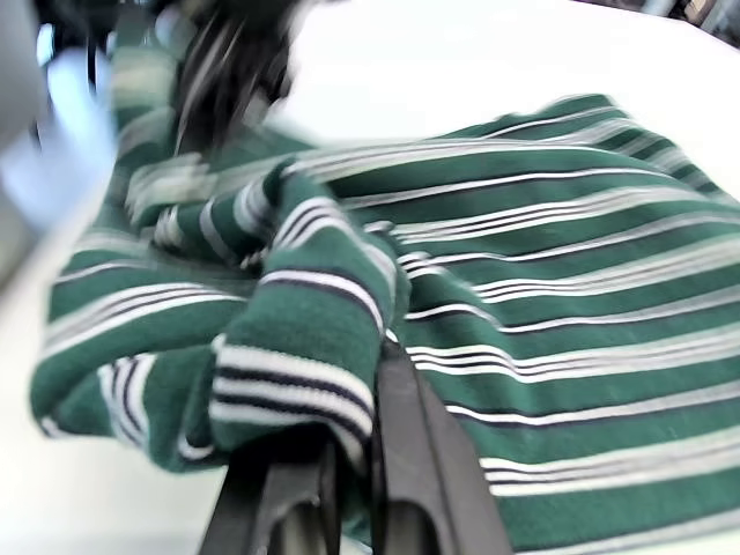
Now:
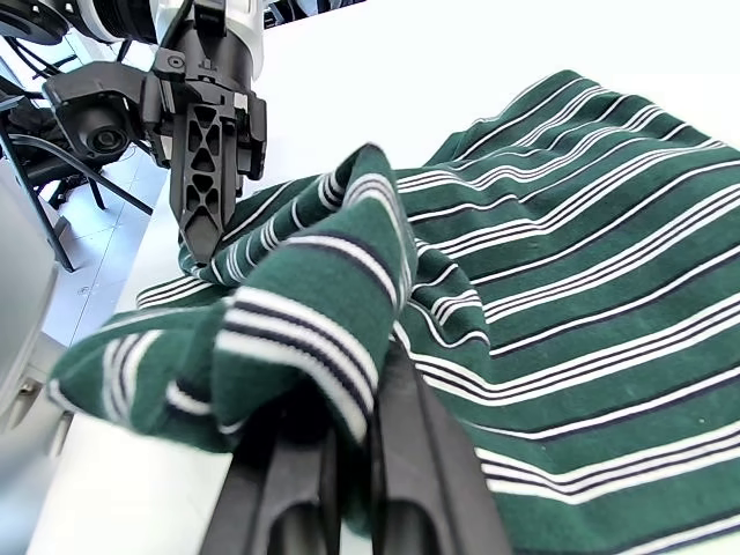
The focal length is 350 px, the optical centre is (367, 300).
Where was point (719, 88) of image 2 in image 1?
out of view
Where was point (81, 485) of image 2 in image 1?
out of view
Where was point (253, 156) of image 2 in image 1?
moved
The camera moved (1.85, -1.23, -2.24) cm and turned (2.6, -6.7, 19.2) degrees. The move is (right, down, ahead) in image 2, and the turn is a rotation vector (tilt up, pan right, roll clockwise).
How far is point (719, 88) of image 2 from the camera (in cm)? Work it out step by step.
Same point in image 1: out of view, so can't triangulate
Depth by eye: about 23.3 cm
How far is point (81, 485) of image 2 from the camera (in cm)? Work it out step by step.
Same point in image 1: out of view, so can't triangulate
Depth by eye: about 19.4 cm
